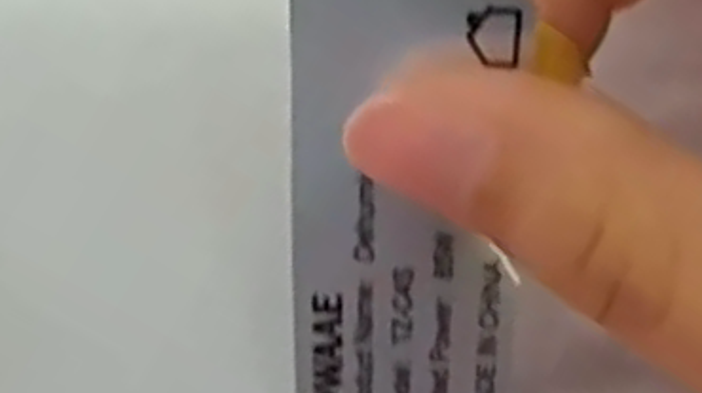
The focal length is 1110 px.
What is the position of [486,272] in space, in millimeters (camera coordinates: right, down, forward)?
(14, 8, 115)

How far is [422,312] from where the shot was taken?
0.12 metres

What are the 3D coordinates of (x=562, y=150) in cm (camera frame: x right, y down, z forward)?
(1.8, -0.4, 9.4)

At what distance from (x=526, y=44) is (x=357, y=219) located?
2.5cm

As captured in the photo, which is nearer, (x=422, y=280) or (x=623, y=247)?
(x=623, y=247)

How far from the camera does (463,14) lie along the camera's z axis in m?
0.10

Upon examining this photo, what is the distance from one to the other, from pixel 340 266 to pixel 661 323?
3.6 cm

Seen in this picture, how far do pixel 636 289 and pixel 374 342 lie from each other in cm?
3.6

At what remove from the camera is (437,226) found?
4.43 inches

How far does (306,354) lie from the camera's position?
0.395 ft

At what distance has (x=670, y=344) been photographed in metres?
0.09

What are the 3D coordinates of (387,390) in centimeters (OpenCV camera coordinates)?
(0.4, 2.1, 12.2)

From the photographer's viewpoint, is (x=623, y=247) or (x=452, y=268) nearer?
(x=623, y=247)

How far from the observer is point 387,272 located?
0.12 m

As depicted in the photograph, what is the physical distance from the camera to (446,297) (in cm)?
11.6

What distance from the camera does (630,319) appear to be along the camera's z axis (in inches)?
3.64

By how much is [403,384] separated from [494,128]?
0.120 ft

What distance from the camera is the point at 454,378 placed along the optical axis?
121mm

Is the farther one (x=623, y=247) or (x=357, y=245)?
(x=357, y=245)

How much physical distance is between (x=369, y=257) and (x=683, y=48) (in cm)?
4.7

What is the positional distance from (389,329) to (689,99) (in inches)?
1.79
